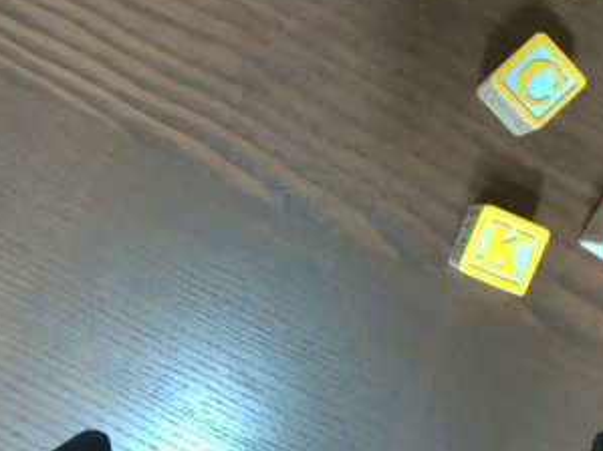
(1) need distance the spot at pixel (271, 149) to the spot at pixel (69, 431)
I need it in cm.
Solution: 16.1 cm.
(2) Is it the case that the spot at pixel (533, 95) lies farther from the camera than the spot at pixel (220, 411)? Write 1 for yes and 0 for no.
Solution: 0
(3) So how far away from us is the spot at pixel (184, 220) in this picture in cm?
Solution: 30.4 cm.
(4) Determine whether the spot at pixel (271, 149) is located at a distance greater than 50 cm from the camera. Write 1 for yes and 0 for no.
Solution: 0
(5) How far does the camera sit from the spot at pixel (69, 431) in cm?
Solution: 31.0 cm.
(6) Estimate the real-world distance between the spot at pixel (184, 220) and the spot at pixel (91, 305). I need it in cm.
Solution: 5.8 cm.
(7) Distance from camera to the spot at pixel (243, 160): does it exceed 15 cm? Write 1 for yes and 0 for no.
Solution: 1
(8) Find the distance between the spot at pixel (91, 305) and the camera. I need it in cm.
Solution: 30.8 cm.
